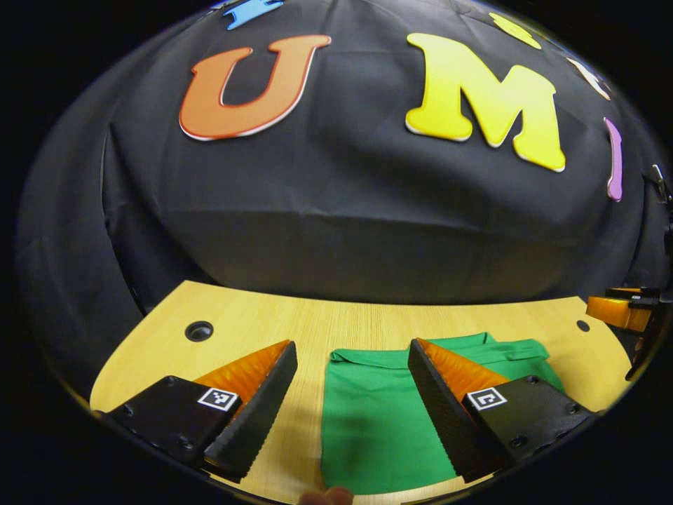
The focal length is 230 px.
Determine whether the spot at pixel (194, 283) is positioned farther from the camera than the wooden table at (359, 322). yes
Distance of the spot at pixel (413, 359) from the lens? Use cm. 12.7
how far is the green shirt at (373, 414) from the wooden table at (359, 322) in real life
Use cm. 17.6
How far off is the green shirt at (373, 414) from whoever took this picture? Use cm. 18.7
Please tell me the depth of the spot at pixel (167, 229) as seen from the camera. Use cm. 37.7
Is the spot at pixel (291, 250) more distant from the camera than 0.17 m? yes
